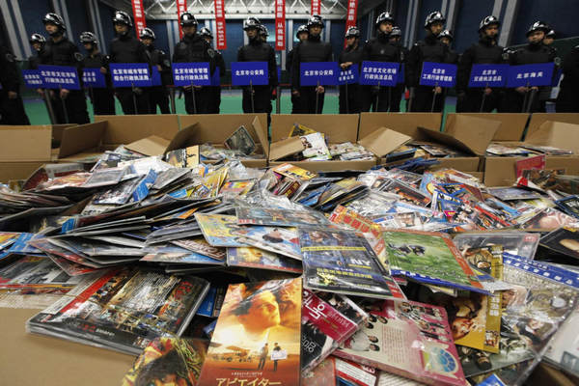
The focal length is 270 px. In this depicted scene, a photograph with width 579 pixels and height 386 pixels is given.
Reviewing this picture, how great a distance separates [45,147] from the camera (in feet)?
5.22

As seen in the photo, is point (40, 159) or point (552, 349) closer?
point (552, 349)

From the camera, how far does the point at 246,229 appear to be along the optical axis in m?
0.91

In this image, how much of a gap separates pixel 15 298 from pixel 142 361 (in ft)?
1.68

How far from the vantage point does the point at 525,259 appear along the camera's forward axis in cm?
87

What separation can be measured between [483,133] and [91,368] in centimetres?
222

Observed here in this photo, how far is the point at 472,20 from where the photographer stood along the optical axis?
586 cm

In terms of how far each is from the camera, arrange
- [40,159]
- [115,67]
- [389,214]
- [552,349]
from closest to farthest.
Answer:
1. [552,349]
2. [389,214]
3. [40,159]
4. [115,67]

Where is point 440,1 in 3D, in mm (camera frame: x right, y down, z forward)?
(3791, -4808, 6812)

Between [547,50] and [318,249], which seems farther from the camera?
[547,50]

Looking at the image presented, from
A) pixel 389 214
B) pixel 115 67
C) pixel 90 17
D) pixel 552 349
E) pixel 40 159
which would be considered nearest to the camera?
pixel 552 349

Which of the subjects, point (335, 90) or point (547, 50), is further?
point (335, 90)

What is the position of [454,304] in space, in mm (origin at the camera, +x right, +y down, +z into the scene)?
(477, 321, 782)

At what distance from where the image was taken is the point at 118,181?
1.22m

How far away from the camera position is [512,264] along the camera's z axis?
86cm

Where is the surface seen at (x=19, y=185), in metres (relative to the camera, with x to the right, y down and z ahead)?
(-1.39, -0.04, 1.40)

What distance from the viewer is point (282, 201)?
4.20 feet

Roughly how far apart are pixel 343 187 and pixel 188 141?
4.01 feet

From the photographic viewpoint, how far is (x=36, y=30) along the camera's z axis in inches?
285

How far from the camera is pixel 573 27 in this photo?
158 inches

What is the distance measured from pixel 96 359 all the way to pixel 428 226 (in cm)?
115

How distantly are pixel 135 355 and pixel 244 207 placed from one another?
0.58 metres

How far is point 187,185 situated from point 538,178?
194cm
